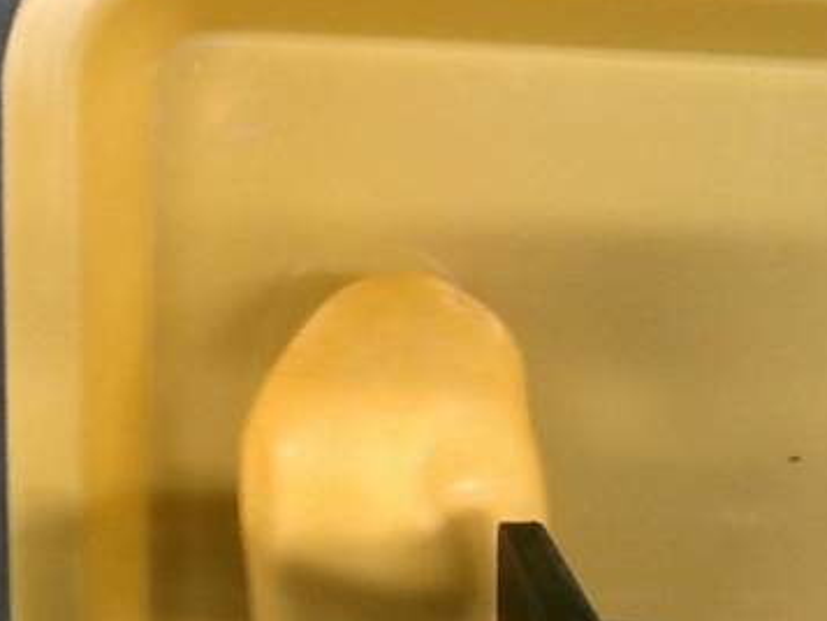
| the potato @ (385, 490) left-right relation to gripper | right |
